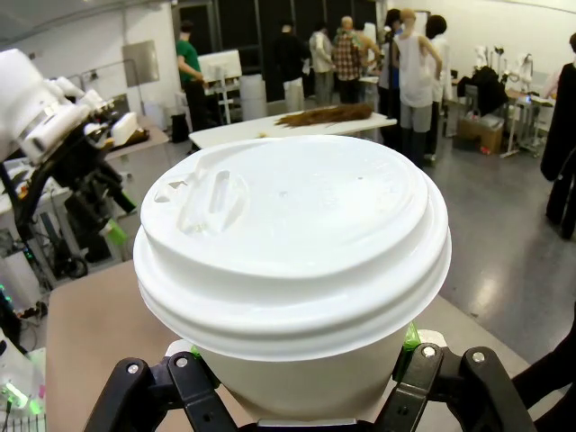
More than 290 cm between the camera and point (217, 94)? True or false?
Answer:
True
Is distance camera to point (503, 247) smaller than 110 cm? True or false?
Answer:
False
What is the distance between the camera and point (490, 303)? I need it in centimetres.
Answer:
It's roughly 167.3 cm from the lens.
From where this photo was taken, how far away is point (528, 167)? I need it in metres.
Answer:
Looks like 3.314 m.
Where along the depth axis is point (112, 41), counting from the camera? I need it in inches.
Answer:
Close to 176.6 in.
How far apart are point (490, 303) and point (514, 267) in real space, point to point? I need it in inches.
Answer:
roughly 18.2 in
